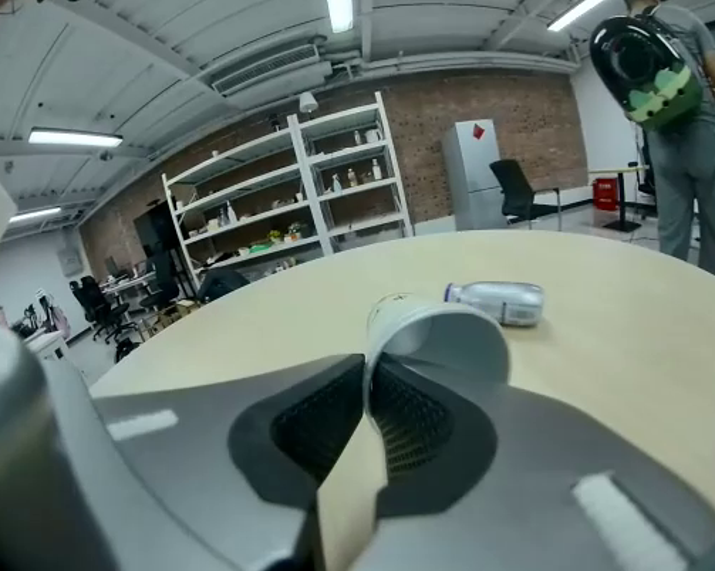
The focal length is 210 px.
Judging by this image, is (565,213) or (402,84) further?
(565,213)

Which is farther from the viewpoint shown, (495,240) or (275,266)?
(275,266)

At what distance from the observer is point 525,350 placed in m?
0.17

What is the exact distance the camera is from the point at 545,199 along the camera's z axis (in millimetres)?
2633

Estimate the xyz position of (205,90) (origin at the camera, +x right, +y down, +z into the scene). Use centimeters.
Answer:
(-182.3, -213.6, 156.7)

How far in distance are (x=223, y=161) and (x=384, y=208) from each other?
218.0 centimetres

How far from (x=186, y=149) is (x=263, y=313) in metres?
3.91

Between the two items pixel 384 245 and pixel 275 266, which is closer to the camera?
pixel 384 245

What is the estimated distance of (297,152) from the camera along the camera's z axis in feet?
6.51

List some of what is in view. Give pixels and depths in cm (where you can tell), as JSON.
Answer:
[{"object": "bottle", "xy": [498, 303], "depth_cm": 18.5}, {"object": "backpack", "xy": [663, 80]}]

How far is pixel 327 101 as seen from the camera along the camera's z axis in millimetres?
2251

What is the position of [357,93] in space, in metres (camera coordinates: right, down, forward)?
(-0.039, -2.556, 2.191)

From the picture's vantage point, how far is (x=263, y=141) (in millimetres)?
1949

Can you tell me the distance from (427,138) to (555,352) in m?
3.15

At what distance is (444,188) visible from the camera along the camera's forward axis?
2.68 metres

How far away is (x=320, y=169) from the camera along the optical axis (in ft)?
8.36

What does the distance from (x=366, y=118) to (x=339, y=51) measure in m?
0.93

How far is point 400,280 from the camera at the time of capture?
37.9cm
